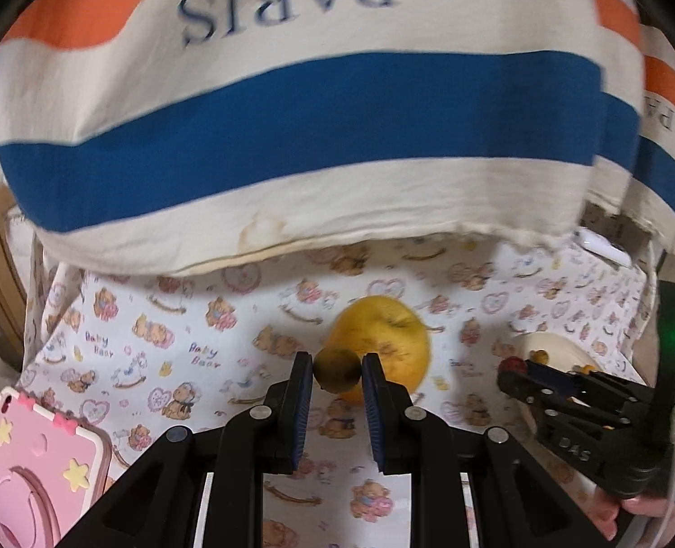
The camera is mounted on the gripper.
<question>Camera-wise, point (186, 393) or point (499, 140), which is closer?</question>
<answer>point (499, 140)</answer>
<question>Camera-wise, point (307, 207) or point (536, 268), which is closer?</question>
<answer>point (307, 207)</answer>
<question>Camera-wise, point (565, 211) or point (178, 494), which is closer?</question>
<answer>point (178, 494)</answer>
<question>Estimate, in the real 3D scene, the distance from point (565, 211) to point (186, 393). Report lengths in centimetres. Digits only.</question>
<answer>29.2</answer>
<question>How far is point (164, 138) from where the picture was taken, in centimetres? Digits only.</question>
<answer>12.2</answer>
